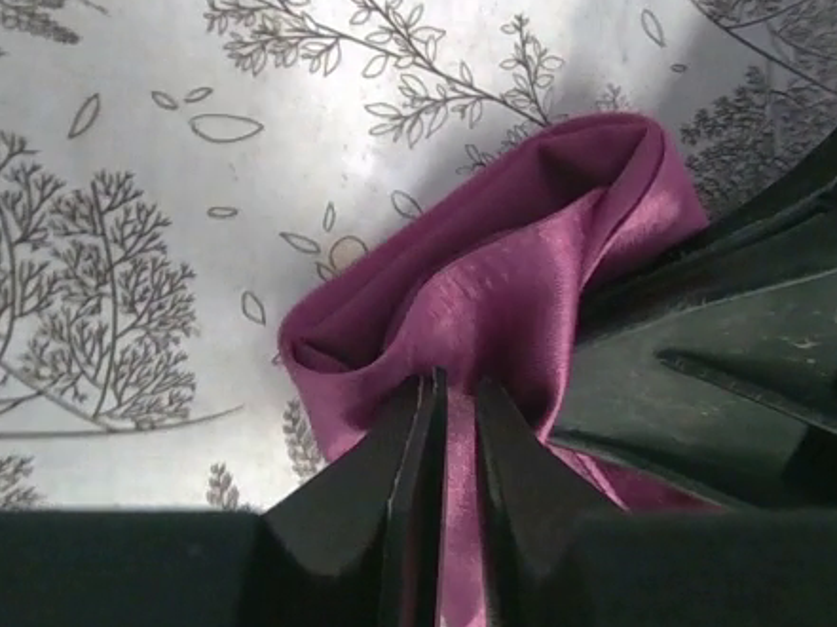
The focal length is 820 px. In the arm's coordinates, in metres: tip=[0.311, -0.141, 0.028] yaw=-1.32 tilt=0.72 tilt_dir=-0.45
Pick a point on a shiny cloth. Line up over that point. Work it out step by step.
Shiny cloth: pixel (454, 301)
Where the gripper would land: (455, 385)
Gap right in the picture ≈ -0.003 m
Gap up in the picture ≈ 0.019 m
Picture right, in the arm's axes = (cos(yaw), sin(yaw)) = (cos(-1.32), sin(-1.32)) = (0.248, -0.969)
Picture up, in the arm's axes = (-sin(yaw), cos(yaw)) = (0.969, 0.248)
Move = gap right × picture right + gap up × picture up = -0.003 × (0.248, -0.969) + 0.019 × (0.969, 0.248) = (0.018, 0.008) m
Goal = tip + move = (0.311, -0.141) + (0.018, 0.008) = (0.329, -0.133) m
Distance to move = √(0.018² + 0.008²) = 0.01970 m
Lined up already (within 0.02 m)? 0.01970 < 0.02, so yes
